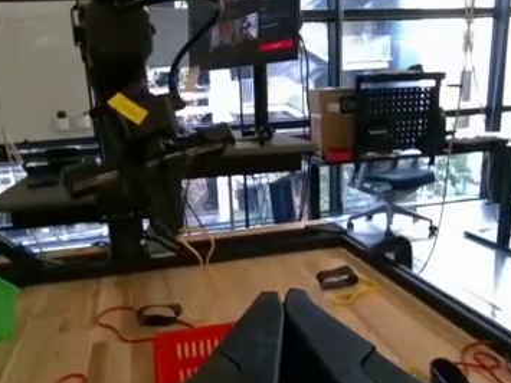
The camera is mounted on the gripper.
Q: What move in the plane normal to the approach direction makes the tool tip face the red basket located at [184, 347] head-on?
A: left: 64 millimeters; down: 196 millimeters
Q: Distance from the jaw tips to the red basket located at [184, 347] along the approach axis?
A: 274 millimeters
